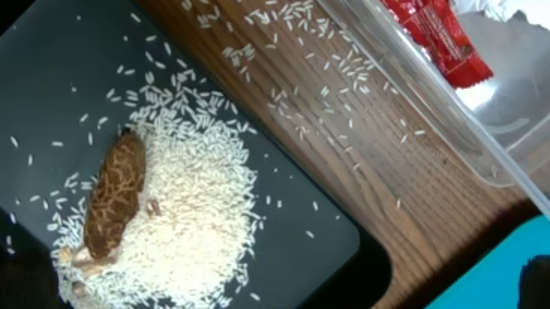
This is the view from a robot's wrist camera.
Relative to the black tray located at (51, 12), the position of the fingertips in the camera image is lower.
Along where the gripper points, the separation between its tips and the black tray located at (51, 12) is 20 cm.
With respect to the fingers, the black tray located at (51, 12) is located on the left.
